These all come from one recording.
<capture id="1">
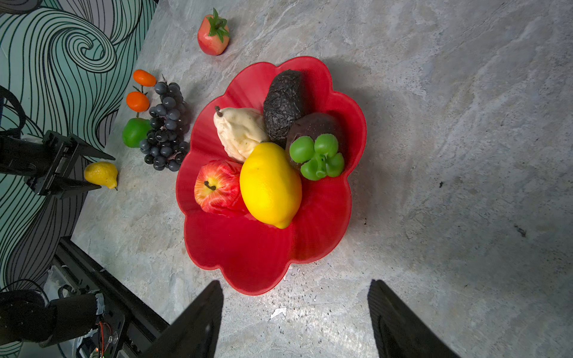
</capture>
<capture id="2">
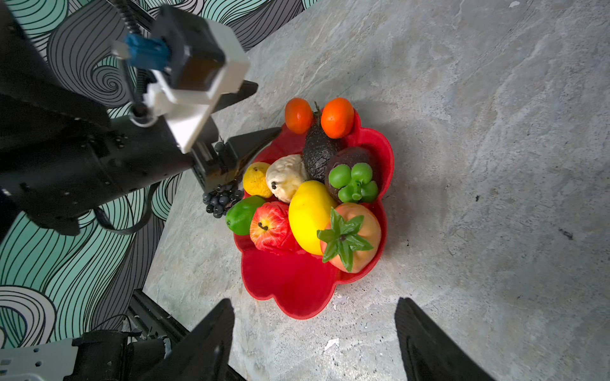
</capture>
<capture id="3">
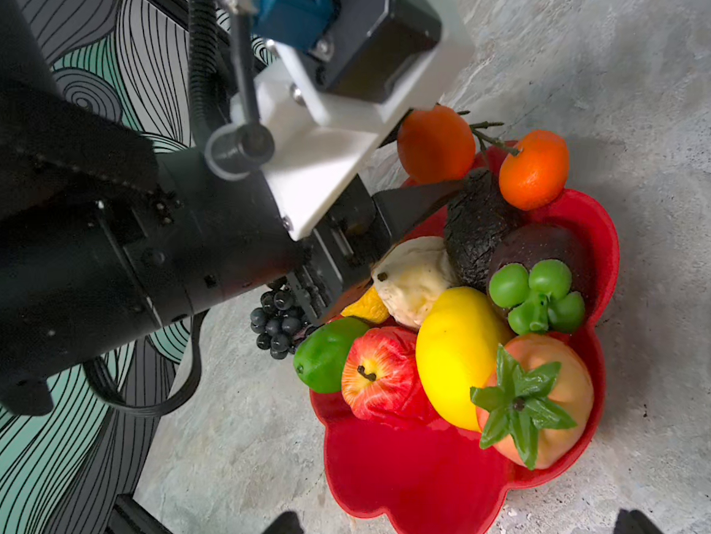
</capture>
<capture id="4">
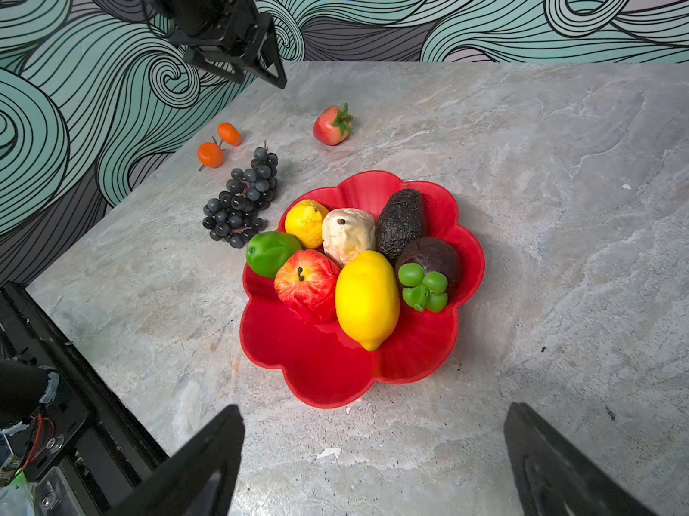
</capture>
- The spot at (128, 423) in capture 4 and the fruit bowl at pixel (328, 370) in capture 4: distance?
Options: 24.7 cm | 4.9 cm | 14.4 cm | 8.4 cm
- 24.7 cm
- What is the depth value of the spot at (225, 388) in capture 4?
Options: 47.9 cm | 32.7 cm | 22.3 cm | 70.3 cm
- 32.7 cm
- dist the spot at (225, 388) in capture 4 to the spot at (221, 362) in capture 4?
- 3.0 cm
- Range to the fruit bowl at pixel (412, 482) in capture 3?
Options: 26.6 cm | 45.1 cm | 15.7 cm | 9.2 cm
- 26.6 cm
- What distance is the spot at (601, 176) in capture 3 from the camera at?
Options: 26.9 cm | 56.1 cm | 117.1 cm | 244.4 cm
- 26.9 cm
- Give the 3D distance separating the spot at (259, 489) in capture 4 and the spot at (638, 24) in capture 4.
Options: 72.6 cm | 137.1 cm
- 72.6 cm
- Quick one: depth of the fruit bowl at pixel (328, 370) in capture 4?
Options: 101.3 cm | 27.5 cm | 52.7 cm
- 27.5 cm
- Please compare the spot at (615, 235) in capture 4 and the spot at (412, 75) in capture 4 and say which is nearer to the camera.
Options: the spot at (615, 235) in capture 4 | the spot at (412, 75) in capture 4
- the spot at (615, 235) in capture 4
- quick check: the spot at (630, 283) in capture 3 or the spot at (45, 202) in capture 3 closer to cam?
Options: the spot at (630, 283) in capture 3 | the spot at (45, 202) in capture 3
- the spot at (45, 202) in capture 3
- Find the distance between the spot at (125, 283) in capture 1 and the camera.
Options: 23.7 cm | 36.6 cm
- 36.6 cm
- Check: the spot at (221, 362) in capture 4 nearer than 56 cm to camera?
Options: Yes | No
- Yes
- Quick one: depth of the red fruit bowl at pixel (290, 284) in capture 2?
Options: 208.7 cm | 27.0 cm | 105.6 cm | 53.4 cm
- 27.0 cm
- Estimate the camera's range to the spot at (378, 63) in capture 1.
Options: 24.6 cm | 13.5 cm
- 24.6 cm
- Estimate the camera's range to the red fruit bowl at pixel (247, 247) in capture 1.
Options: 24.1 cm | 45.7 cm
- 24.1 cm
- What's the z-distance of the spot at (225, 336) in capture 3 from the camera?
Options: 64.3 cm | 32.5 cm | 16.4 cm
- 64.3 cm
